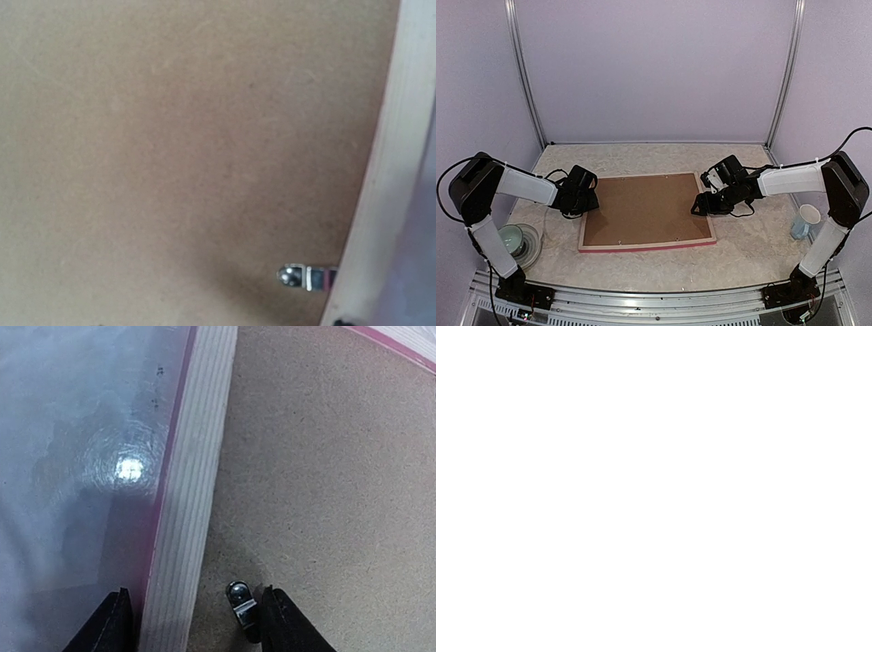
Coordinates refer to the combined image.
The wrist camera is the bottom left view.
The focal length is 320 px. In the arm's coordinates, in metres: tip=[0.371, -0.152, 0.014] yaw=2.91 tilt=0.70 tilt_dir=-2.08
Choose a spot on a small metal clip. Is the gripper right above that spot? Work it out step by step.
Small metal clip: pixel (241, 603)
Spot straight below the gripper: (195, 606)
Error right in the image ≈ 0.017 m
Error up in the image ≈ -0.001 m
Image right, in the arm's axes = (cos(yaw), sin(yaw)) = (cos(2.91), sin(2.91)) = (-0.973, 0.230)
Image up, in the arm's axes = (-sin(yaw), cos(yaw)) = (-0.230, -0.973)
Move = error right × image right + error up × image up = 0.017 × (-0.973, 0.230) + (-0.001) × (-0.230, -0.973) = (-0.016, 0.005) m
Goal = tip + move = (0.371, -0.152) + (-0.016, 0.005) = (0.355, -0.147) m
Length of the move = √((-0.016)² + 0.005²) = 0.017 m
Lined up (within 0.02 m)? 0.017 < 0.02, so yes
